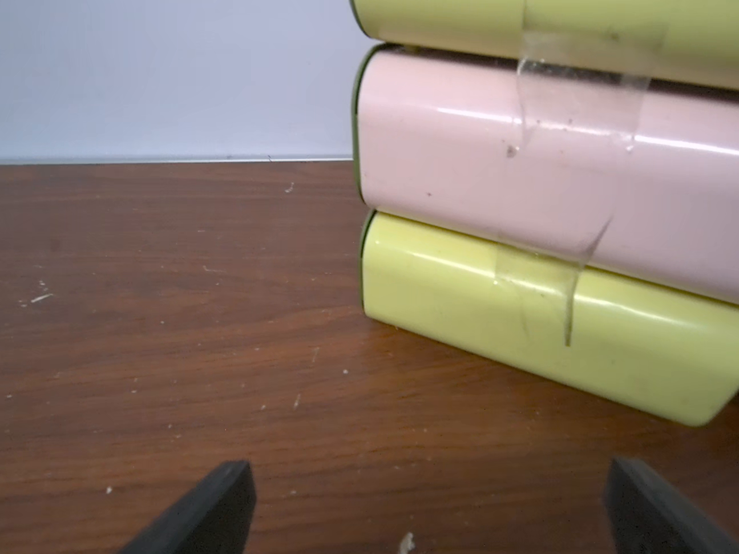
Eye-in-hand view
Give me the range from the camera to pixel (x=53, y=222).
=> Its depth is about 36.0 centimetres.
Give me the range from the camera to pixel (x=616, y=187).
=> Its depth is about 14.4 centimetres.
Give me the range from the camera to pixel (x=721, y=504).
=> Its depth is about 17.5 centimetres.
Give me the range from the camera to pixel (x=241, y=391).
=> Its depth is about 22.9 centimetres.
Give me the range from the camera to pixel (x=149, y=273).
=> Its depth is about 30.5 centimetres.
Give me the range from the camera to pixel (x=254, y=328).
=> Its depth is about 26.4 centimetres.
